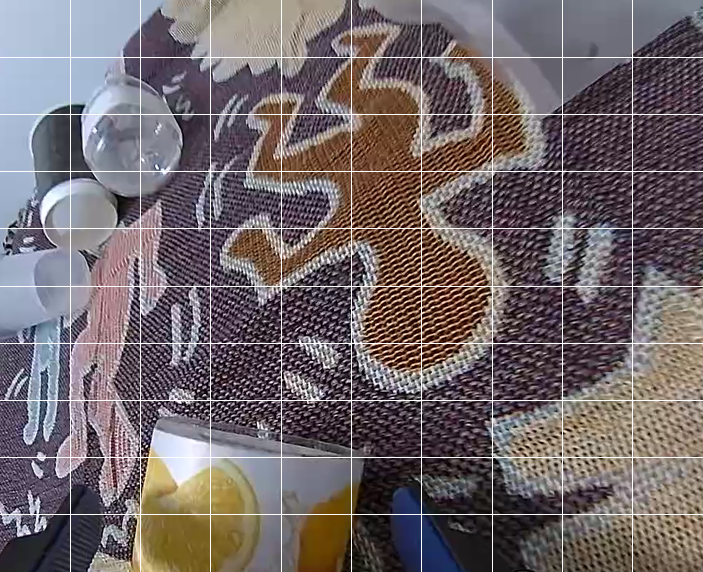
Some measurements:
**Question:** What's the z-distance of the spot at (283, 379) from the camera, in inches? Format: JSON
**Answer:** {"estimate_in": 7.3}

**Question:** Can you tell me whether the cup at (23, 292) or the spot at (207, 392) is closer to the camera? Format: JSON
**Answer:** {"estimate": "spot at (207, 392)"}

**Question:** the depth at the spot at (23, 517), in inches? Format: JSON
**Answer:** {"estimate_in": 11.7}

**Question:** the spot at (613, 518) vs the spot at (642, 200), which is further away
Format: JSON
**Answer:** {"estimate": "spot at (642, 200)"}

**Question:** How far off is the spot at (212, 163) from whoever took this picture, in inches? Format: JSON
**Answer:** {"estimate_in": 11.2}

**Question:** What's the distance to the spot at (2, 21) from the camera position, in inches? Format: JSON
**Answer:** {"estimate_in": 46.5}

